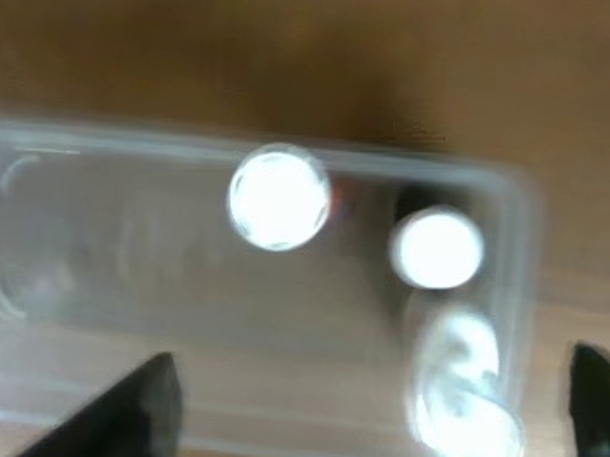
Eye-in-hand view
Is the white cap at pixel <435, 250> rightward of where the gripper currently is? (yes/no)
yes
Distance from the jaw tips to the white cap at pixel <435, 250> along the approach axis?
0.117 m
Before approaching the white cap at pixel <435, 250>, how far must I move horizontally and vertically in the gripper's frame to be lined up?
0.032 m right and 0.046 m down
